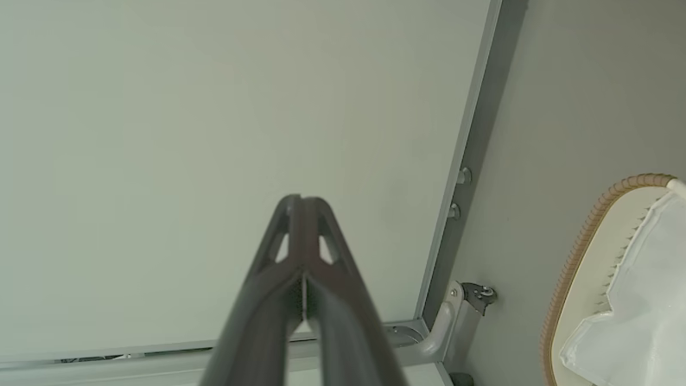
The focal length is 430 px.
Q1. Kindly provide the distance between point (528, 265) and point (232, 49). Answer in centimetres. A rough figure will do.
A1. roughly 61 cm

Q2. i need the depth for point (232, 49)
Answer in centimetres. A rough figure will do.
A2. roughly 64 cm

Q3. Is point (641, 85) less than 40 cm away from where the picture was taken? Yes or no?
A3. no

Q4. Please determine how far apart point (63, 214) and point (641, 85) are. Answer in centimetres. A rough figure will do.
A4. roughly 88 cm

